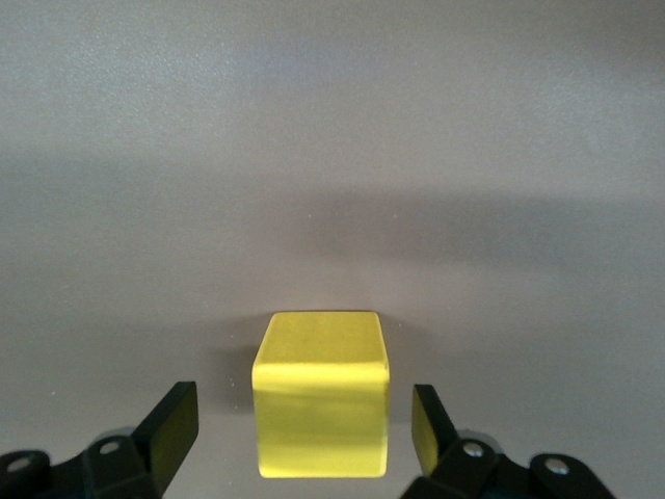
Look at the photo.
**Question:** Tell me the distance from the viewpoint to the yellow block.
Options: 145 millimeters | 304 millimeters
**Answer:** 145 millimeters

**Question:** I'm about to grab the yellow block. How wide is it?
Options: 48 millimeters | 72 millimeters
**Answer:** 48 millimeters

